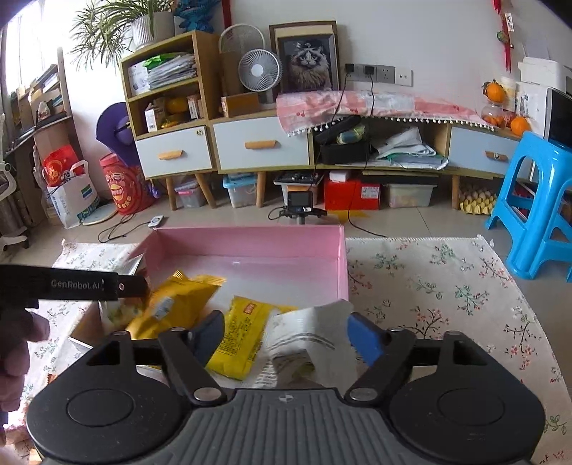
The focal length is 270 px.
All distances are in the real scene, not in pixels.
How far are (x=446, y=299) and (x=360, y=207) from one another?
2.712 feet

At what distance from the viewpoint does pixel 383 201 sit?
1044mm

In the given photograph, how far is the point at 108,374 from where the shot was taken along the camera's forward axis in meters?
0.055

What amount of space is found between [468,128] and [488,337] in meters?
0.914

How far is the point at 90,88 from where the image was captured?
102.1cm

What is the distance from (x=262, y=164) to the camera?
98.2 cm

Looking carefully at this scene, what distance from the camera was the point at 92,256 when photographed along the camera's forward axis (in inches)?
14.85

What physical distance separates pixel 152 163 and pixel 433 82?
1.308 m

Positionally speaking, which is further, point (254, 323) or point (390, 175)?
point (390, 175)

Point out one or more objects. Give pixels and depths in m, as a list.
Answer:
- white packet (311, 336): 0.156 m
- flat yellow bar wrapper (243, 340): 0.202 m
- yellow packet (179, 304): 0.223 m

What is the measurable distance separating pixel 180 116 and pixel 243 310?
3.676 ft

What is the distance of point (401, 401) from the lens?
0.051 m

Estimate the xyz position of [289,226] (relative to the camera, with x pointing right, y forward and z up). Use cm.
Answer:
(0.3, 29.7, 3.0)

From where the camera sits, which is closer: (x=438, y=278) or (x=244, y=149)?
(x=438, y=278)

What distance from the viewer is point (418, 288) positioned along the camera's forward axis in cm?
26.2

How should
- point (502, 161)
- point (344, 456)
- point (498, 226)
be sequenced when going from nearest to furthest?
point (344, 456) < point (502, 161) < point (498, 226)

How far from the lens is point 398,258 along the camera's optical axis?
306mm

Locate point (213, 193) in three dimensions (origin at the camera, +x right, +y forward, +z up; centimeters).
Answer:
(-33.7, 116.2, 27.3)
